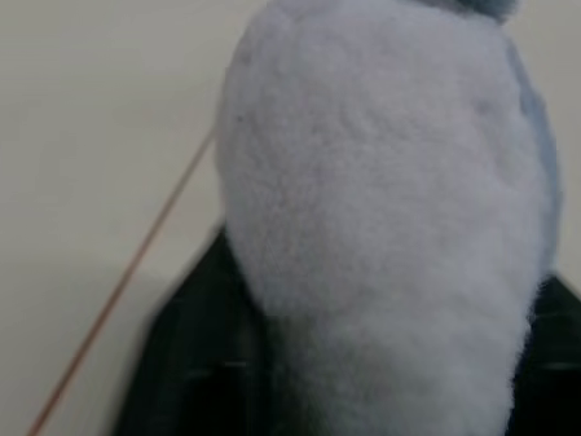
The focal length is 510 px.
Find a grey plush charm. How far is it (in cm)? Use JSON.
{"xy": [387, 150], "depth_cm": 6.1}
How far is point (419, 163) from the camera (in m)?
0.06
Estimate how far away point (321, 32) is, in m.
0.07
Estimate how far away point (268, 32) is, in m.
0.07
